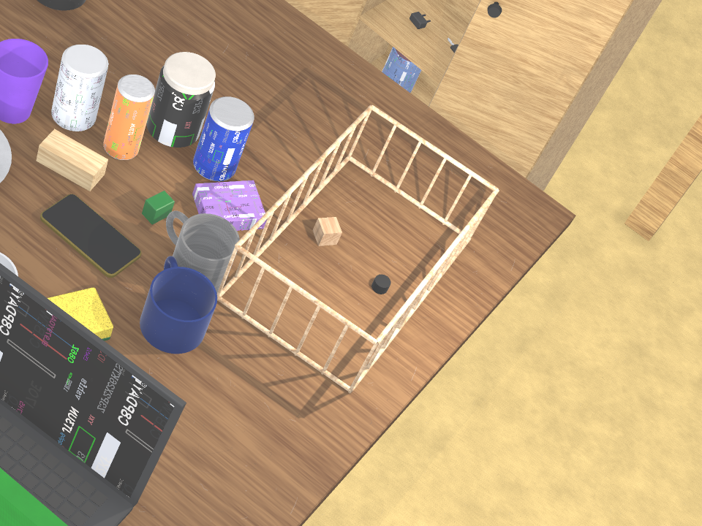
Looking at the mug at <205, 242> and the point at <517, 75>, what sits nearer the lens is the mug at <205, 242>.
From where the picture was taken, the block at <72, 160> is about two hundred one centimetres away.
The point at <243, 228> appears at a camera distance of two hundred six centimetres.
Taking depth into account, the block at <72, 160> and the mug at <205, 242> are twenty-two centimetres apart.
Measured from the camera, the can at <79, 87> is two hundred one centimetres away.
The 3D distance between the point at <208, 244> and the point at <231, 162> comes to fifteen centimetres.
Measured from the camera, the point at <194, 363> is one hundred ninety centimetres away.
